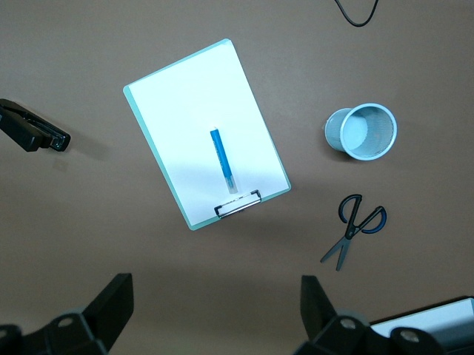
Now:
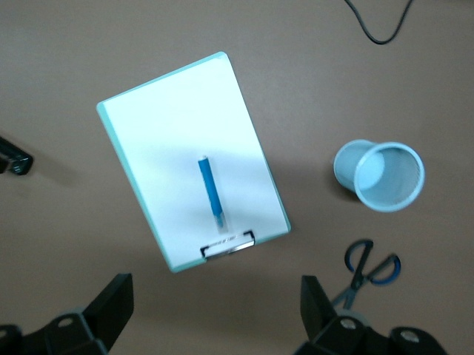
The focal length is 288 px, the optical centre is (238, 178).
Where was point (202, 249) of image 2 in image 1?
[216, 208]
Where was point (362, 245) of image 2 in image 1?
[353, 200]
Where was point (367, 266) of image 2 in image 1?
[358, 217]
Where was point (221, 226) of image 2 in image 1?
[232, 187]
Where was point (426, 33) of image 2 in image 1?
[396, 15]
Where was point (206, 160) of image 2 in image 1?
[216, 130]
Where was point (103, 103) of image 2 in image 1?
[128, 87]
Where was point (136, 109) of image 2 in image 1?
[156, 90]
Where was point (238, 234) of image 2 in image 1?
[246, 193]
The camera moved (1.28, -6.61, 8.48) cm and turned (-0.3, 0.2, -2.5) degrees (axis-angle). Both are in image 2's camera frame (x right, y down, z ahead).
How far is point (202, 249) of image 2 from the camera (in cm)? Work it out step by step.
Same point in image 1: (216, 208)
Lens distortion: small
With the camera's turn undone = (216, 208) rotated by (0.3, -0.2, 2.5) degrees = (214, 205)
Disparity in y = 205 - 249 = -44 px
Pixels from centre = 205 - 178 = 27 px
Depth = (focal length × move down - pixels from centre × move ahead) / disparity = (288 × (-6.61) - 27 × 8.48) / (-44) = (-1903.68 - 228.96) / (-44) = -2132.64 / (-44) = 48.5 cm
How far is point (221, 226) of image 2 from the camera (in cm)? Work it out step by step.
Same point in image 1: (232, 187)
Lens distortion: small
With the camera's turn undone = (232, 187) rotated by (0.3, -0.2, 2.5) degrees = (231, 185)
Disparity in y = 185 - 226 = -41 px
Pixels from centre = 185 - 178 = 7 px
Depth = (focal length × move down - pixels from centre × move ahead) / disparity = (288 × (-6.61) - 7 × 8.48) / (-41) = (-1903.68 - 59.36) / (-41) = -1963.04 / (-41) = 47.9 cm
